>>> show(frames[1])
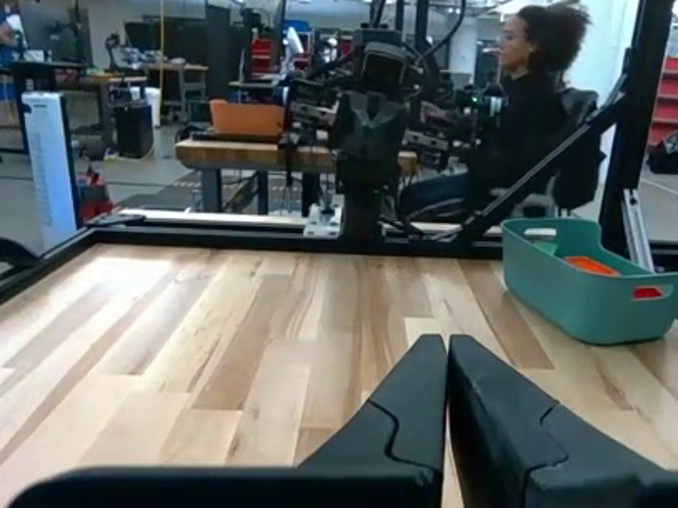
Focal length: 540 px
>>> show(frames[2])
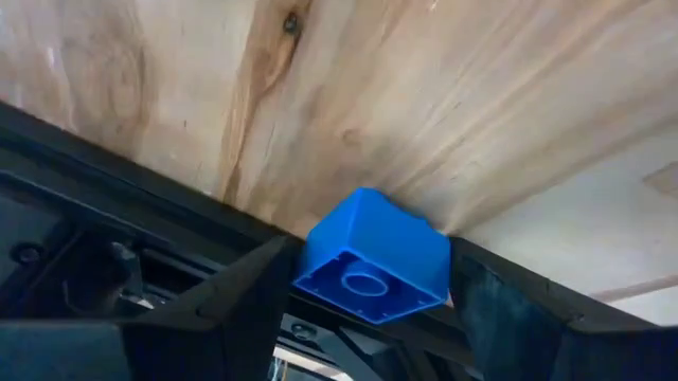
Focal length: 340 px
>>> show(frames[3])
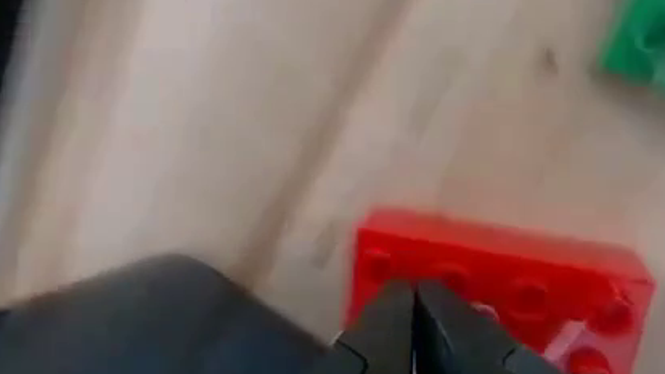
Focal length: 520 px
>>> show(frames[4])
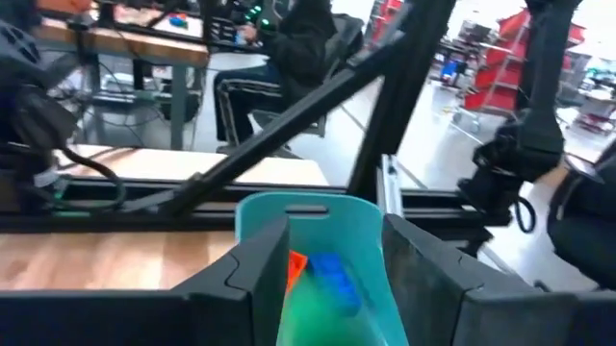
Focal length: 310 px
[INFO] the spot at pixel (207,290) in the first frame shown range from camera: 635 mm
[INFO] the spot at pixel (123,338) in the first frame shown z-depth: 517 mm
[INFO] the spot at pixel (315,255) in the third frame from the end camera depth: 101 mm
